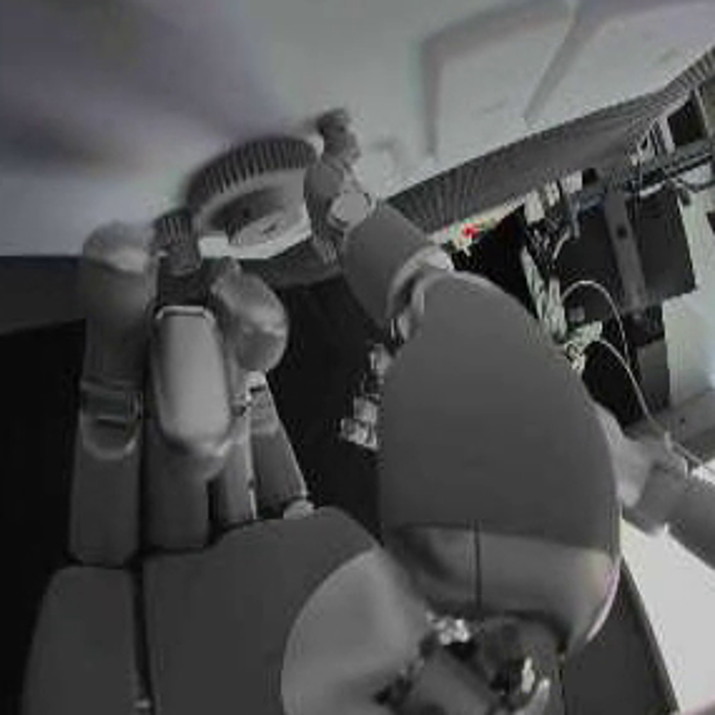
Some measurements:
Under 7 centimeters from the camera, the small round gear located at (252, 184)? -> no
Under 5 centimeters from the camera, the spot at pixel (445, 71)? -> no
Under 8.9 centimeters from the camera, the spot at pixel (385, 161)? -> no
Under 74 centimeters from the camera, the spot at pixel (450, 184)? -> yes
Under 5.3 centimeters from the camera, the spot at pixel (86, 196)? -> no
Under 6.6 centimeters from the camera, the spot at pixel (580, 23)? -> no
